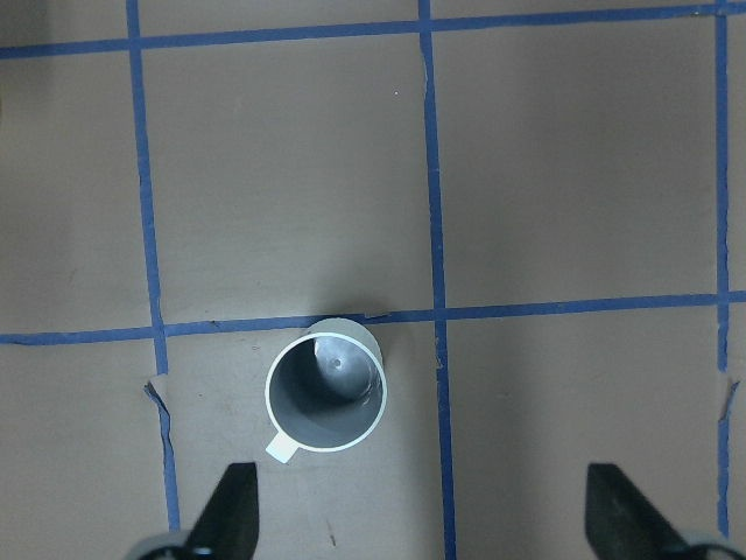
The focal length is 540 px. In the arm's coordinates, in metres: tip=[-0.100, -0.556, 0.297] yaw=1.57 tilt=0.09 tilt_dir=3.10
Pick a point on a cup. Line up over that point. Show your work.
Cup: at (324, 390)
Going straight down, the gripper lands at: (393, 341)
Error right in the picture ≈ -0.059 m
Error up in the picture ≈ -0.041 m
Picture right, in the arm's axes = (cos(yaw), sin(yaw)) = (cos(1.57), sin(1.57)) = (0.001, 1.000)
Picture up, in the arm's axes = (-sin(yaw), cos(yaw)) = (-1.000, 0.001)
Move = error right × picture right + error up × picture up = -0.059 × (0.001, 1.000) + (-0.041) × (-1.000, 0.001) = (0.041, -0.059) m
New position = tip + move = (-0.100, -0.556) + (0.041, -0.059) = (-0.059, -0.615) m
Distance to move = √(0.041² + (-0.059)²) = 0.072 m
Lined up before the move (within 0.02 m)? 0.072 ≥ 0.02, so no
